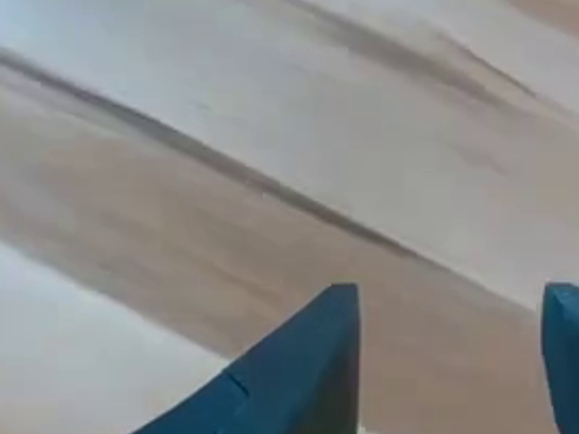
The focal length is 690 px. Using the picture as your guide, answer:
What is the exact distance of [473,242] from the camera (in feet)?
0.490

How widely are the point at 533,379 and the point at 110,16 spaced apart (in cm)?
12.4

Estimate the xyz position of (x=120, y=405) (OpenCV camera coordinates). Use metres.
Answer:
(-0.041, 0.046, 0.181)

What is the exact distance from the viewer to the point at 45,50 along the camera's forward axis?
0.163 m

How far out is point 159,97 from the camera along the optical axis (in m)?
0.159

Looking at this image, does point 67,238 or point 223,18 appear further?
point 67,238

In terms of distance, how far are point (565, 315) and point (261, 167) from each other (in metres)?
0.083

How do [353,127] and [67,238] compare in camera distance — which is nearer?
[353,127]

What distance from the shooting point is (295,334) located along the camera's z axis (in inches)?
3.41

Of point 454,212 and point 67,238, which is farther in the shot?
point 67,238

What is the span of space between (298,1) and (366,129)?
0.100ft

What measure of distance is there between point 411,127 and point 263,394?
8.9 cm

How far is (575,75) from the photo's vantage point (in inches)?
5.35

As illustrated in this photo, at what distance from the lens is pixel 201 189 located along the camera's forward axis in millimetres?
162

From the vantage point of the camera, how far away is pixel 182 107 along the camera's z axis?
0.520 feet

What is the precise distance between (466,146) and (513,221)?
0.019 m

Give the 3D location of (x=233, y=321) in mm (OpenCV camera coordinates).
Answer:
(-12, 24, 168)

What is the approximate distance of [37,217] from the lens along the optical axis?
0.174 metres

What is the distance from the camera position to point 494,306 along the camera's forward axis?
0.152 meters

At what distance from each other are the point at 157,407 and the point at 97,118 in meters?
0.071

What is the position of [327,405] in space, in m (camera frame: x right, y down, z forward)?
(0.005, 0.021, 0.080)
